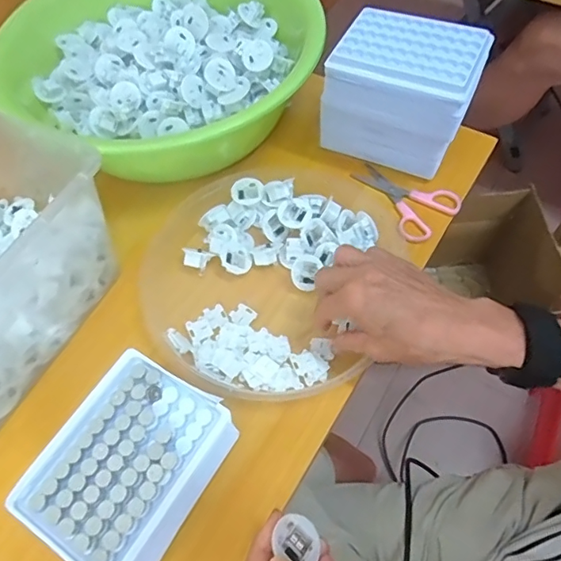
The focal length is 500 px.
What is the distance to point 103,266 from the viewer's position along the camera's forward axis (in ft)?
1.500

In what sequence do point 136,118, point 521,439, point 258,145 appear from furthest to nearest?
point 521,439
point 258,145
point 136,118

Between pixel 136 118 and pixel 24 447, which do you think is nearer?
pixel 24 447

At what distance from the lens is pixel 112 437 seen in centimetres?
34.4

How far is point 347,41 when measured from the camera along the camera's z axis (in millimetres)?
450

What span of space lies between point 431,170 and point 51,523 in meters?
0.442

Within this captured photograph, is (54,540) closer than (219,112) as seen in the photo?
Yes

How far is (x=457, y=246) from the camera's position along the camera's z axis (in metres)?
1.008

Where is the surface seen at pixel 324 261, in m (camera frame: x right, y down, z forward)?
(0.041, -0.018, 0.466)

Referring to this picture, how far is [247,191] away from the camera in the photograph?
494 millimetres

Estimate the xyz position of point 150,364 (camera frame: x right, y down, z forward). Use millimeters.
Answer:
(-98, 63, 372)

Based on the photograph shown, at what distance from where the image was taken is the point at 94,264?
0.443 meters

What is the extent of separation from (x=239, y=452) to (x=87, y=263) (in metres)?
0.208

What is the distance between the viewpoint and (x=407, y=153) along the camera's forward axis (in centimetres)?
49.7

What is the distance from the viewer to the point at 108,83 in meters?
0.527

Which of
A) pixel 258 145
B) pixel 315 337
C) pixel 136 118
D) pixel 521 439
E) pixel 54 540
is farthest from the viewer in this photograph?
pixel 521 439

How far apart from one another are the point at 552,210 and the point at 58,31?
99.9 cm

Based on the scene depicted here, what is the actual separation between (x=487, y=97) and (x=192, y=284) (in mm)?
728

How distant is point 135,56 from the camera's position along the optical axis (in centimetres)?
52.5

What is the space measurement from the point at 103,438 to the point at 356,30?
40.8 cm

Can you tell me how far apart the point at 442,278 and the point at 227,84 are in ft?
2.205

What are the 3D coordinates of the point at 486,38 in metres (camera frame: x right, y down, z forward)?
(0.182, -0.214, 0.438)

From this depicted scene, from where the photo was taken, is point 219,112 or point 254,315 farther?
point 219,112
